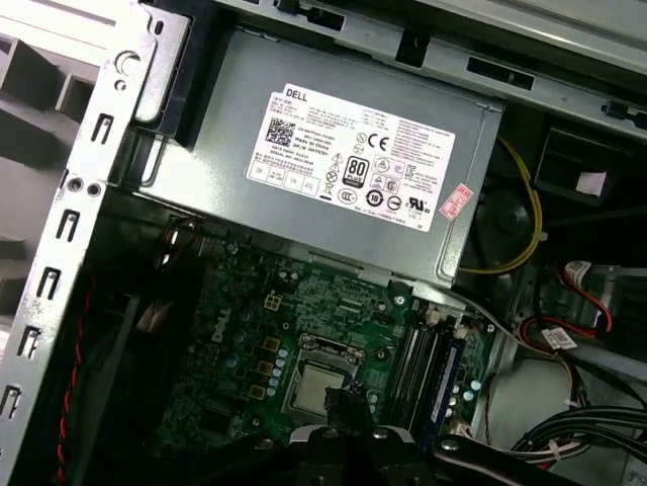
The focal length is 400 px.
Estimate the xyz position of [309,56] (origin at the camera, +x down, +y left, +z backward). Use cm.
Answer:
(-7.9, 0.6, -16.4)

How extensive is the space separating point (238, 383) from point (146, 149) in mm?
198

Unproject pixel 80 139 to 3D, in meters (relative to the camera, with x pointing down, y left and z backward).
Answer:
(-0.040, 0.091, -0.147)

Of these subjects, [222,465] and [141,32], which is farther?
[141,32]

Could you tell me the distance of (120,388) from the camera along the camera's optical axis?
7.21 inches

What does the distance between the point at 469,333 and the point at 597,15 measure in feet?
0.719

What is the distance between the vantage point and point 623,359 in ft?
0.645

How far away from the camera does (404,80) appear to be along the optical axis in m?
0.165

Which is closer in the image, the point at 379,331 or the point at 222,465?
the point at 222,465

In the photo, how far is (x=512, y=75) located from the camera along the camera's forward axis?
0.157 m

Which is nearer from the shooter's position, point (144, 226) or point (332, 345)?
point (144, 226)

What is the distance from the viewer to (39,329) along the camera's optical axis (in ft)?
0.470

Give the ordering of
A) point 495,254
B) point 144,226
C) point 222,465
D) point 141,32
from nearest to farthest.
point 222,465, point 141,32, point 144,226, point 495,254

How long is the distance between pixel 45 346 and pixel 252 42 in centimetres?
14.1

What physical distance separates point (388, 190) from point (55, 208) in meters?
0.127

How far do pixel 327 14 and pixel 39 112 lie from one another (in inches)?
10.80

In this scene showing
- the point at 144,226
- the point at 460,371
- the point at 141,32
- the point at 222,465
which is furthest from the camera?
the point at 460,371

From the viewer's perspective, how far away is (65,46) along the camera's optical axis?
321 millimetres

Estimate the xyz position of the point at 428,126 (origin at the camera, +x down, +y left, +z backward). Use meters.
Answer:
(-0.050, -0.043, -0.165)

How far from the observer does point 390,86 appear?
0.540ft

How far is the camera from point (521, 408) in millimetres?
314

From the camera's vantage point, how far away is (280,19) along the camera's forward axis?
0.155m

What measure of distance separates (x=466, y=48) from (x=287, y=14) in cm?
7.1
